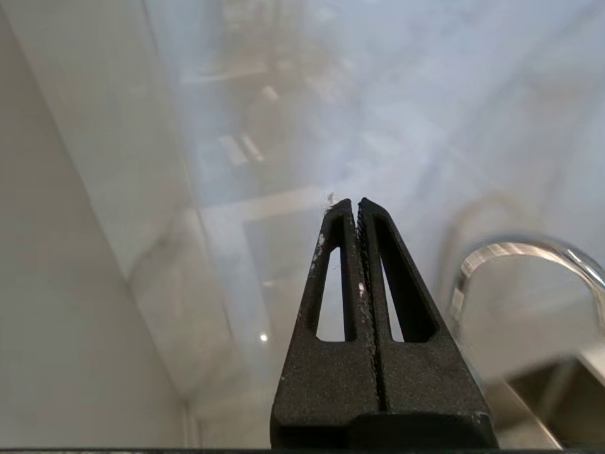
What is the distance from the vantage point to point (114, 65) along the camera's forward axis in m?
0.400

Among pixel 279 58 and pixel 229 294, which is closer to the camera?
pixel 279 58

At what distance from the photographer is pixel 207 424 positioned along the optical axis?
0.662 meters

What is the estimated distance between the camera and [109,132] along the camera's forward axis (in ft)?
1.419

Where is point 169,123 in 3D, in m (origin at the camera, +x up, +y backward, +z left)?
(0.110, -0.445, 0.140)

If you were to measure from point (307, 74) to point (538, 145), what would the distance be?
35.6 centimetres

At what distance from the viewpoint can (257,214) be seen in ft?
1.757

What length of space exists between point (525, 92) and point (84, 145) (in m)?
0.529

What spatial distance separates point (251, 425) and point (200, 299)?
0.250m

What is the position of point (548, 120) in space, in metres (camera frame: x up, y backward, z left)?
(0.147, -0.558, -0.340)

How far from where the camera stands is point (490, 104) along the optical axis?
0.526 m

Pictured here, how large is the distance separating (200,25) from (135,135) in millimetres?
131

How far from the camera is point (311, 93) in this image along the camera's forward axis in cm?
46.7

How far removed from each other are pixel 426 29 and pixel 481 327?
554 mm

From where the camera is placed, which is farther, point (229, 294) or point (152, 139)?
point (229, 294)

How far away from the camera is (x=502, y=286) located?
2.388 ft

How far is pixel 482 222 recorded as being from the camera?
62.1 cm

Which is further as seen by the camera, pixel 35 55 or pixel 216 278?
pixel 216 278

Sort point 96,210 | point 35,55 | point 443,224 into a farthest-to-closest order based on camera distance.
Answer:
point 443,224 → point 96,210 → point 35,55

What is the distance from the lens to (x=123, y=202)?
47.7 centimetres

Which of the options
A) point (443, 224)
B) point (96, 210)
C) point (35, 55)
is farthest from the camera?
point (443, 224)

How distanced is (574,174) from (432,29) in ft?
1.150

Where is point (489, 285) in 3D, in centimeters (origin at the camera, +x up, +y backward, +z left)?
(-10.3, -71.3, -32.9)
